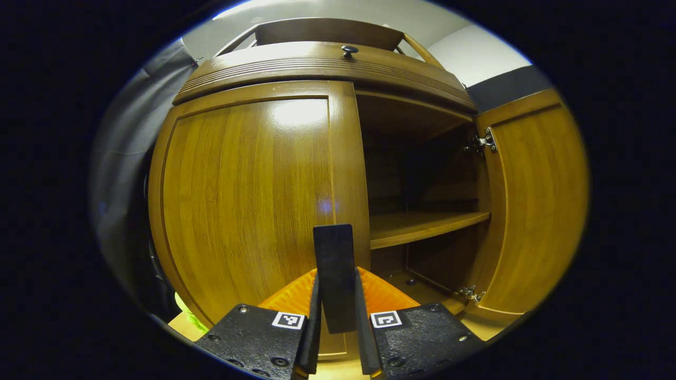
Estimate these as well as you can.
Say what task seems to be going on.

The gripper seems to be bringing a flat black object to the cabinet, perhaps to put it inside.

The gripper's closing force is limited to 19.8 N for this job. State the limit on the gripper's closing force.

The gripper's closing force is limited to 19.8 N.

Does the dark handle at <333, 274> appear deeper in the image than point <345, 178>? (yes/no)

no

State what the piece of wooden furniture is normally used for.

Storing things

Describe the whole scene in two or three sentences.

A wide-angle view shows a brown wooden cabinet with its left door closed and its right door open, revealing a shelf inside. A gripper with orange parts and black-and-white square markers is in front of it, with a flat black rectangular object between its fingers. Dark grey fabric hangs on the left.

